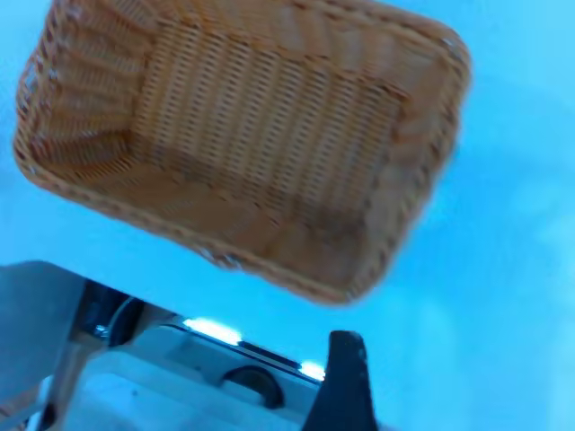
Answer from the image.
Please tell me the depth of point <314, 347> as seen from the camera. 545 millimetres
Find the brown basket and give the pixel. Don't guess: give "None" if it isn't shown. <252, 145>
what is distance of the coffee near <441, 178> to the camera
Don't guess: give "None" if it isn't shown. None
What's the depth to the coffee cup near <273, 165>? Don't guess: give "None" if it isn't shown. None
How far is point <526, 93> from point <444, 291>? 192 millimetres
